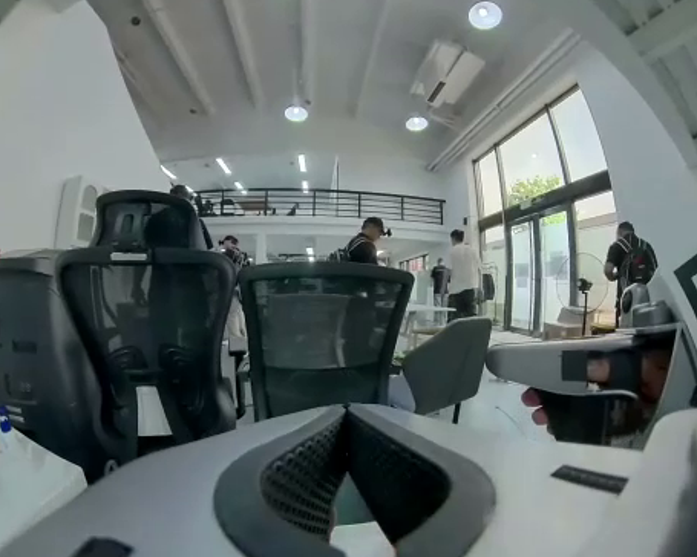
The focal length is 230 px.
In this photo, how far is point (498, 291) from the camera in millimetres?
4522

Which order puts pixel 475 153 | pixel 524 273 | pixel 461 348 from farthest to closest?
pixel 475 153 → pixel 524 273 → pixel 461 348

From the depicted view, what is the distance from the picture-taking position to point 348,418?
9.3 cm

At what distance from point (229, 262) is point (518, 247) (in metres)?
5.183

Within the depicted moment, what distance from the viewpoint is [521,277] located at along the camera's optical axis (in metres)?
3.991

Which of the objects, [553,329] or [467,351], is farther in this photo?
[553,329]

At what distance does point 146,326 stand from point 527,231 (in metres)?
5.373

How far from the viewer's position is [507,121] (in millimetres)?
3642

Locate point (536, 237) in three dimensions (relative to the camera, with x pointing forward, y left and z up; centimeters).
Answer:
(366.8, -351.7, 81.2)

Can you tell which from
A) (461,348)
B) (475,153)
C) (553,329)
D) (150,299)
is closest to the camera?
(150,299)

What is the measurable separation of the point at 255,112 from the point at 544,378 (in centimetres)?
655.1

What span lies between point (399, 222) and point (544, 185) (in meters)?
3.426

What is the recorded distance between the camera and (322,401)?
0.682 m

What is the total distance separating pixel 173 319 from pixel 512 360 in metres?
0.730

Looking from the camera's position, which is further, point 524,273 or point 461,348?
point 524,273

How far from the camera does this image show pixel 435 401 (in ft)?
2.690

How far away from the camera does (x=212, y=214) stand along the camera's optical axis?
526.4 cm

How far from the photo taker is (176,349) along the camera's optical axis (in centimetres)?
56.7

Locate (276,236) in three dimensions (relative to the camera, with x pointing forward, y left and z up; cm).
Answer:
(549.0, 175.4, 105.0)

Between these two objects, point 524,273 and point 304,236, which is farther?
point 304,236

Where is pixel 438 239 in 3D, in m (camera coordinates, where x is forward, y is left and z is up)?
(6.011, -2.425, 1.069)

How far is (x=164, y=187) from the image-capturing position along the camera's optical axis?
2.688m

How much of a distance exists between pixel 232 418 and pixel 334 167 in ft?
20.250
